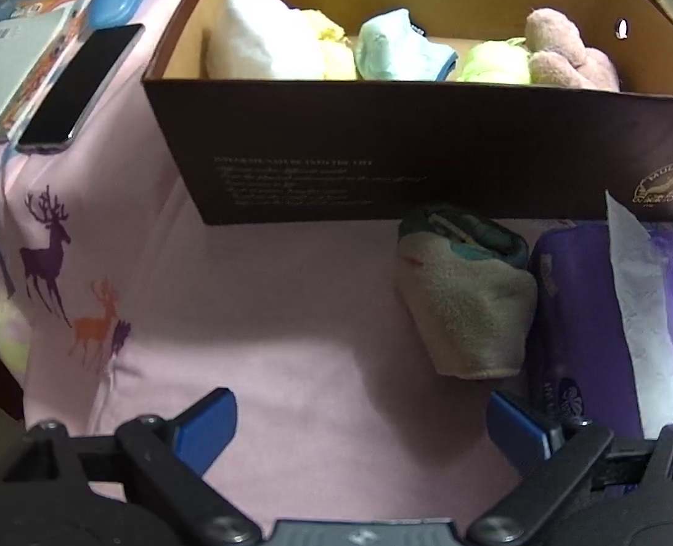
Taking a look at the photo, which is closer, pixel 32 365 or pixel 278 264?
pixel 278 264

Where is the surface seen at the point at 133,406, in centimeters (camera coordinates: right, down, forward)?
(-10.9, 7.0, 22.0)

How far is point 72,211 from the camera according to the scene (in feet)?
1.066

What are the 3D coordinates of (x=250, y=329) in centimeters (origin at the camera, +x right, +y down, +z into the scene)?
(-4.5, 2.9, 23.7)

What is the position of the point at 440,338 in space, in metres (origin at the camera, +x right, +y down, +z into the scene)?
(0.044, 0.028, 0.191)

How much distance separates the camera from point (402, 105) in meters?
0.174

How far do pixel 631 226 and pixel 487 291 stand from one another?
0.071 m

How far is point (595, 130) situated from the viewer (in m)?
0.180

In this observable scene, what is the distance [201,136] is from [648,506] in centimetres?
21.0

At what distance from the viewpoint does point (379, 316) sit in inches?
9.30

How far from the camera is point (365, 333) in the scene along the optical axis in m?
0.232

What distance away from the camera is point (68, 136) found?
34.2cm

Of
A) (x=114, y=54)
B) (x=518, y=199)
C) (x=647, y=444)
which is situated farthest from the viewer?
(x=114, y=54)

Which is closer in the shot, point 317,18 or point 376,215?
point 376,215

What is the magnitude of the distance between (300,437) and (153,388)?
3.27 inches

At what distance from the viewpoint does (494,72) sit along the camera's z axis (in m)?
0.263

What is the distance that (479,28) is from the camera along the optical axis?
35.1 centimetres

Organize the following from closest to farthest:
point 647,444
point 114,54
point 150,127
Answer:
point 647,444
point 150,127
point 114,54

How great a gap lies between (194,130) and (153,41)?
0.959 feet

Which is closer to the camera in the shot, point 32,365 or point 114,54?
point 32,365

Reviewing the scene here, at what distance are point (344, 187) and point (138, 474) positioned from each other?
0.179 m

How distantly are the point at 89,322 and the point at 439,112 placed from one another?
1.032ft

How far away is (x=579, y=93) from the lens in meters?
0.160
